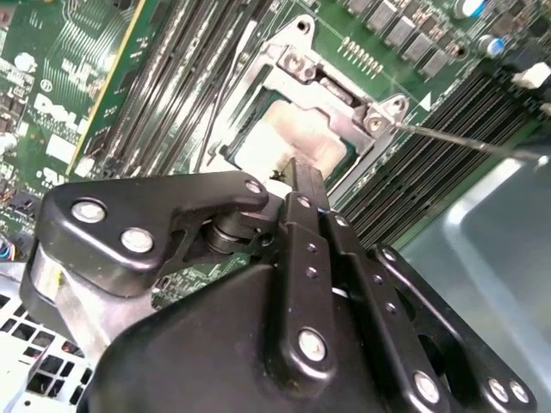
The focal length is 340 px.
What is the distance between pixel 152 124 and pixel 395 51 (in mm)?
115

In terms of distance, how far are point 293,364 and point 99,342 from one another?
0.037 metres

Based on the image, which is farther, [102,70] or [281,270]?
[102,70]

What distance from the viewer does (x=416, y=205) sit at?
0.185 metres

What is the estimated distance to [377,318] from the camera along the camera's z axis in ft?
0.257

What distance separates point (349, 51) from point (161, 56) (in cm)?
8.1

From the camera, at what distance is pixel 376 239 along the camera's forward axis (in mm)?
196

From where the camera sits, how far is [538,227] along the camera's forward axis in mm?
142

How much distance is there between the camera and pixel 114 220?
7.3 cm

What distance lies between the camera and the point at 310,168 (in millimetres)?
159

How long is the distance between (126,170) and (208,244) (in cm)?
8.8

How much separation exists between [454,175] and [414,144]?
0.095ft

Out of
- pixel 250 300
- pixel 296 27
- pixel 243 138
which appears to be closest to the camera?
pixel 250 300

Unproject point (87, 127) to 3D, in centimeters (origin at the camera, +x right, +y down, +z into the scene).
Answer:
(-7.3, -3.0, 13.3)

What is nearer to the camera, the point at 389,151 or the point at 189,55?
the point at 189,55

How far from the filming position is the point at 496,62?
0.143 m

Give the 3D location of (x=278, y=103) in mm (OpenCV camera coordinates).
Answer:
(2, -45, 152)

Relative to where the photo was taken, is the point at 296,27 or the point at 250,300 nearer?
the point at 250,300

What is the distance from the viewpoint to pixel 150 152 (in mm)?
170

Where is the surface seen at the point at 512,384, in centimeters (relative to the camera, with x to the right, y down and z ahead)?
(5.9, 4.4, 8.4)

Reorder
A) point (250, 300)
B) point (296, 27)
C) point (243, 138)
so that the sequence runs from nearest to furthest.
point (250, 300)
point (296, 27)
point (243, 138)

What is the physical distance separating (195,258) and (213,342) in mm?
43

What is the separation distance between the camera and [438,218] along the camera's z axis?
189mm
